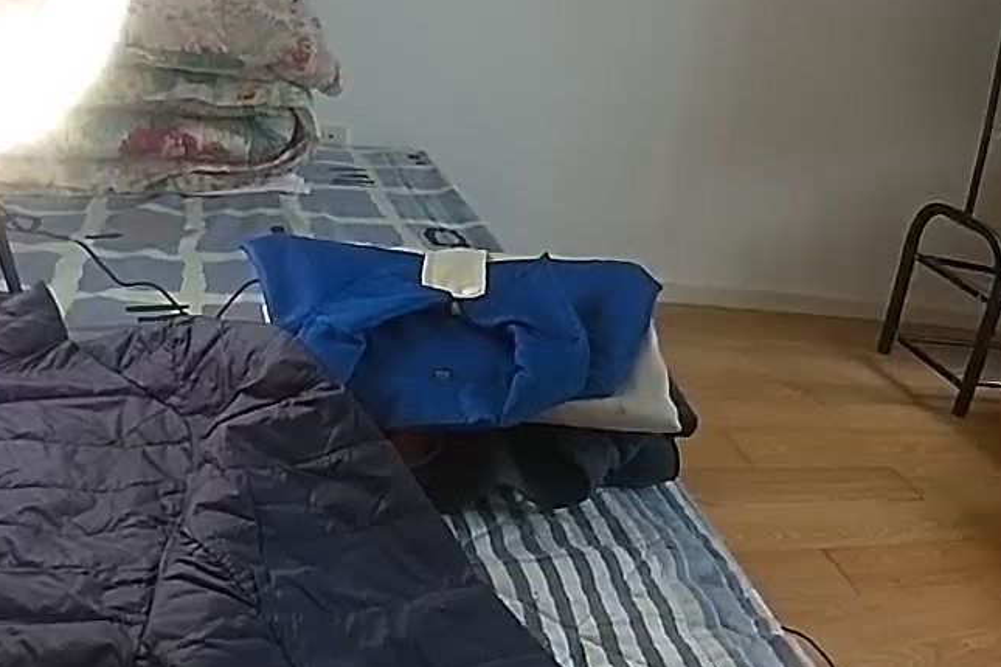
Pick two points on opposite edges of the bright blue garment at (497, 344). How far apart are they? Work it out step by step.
True size ≈ 27.5 cm
Endpoints: (279, 324), (636, 357)
Size in the image = √((636 - 279)² + (357 - 324)²) = 359 px
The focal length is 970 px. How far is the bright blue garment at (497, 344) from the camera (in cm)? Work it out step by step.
Distance from the camera = focal length · true size / size in the image = 970 · 27.5 / 359 = 74.3 cm
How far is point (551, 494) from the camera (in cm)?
70.3
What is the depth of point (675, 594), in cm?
62.6
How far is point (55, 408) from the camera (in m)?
0.716
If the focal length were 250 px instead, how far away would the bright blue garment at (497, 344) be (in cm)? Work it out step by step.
Distance from the camera = focal length · true size / size in the image = 250 · 27.5 / 359 = 19.2 cm
